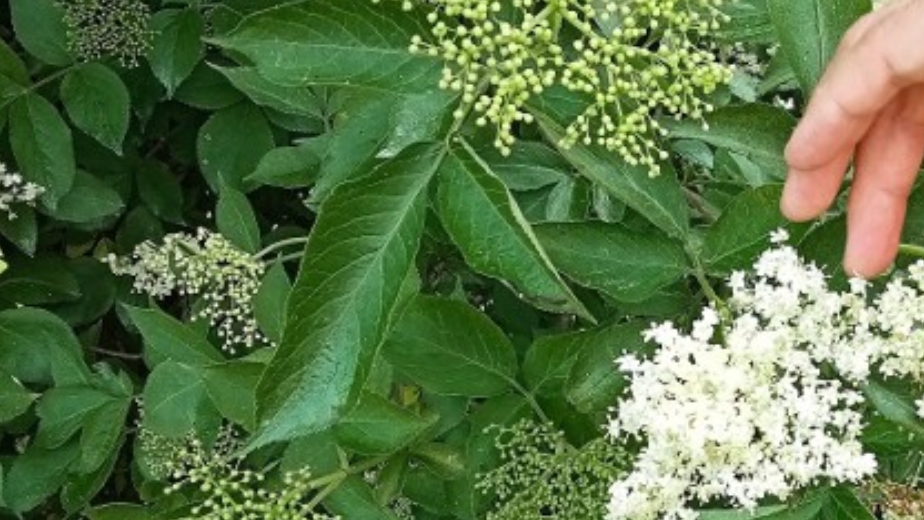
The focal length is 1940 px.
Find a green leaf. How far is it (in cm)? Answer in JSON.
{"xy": [345, 296], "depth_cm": 49.3}
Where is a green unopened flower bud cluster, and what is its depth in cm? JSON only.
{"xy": [574, 10], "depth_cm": 50.9}
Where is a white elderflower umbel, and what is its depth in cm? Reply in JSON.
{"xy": [747, 398], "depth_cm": 51.6}
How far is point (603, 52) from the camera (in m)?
0.509
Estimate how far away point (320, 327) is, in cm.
49.3
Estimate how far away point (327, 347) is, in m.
0.492
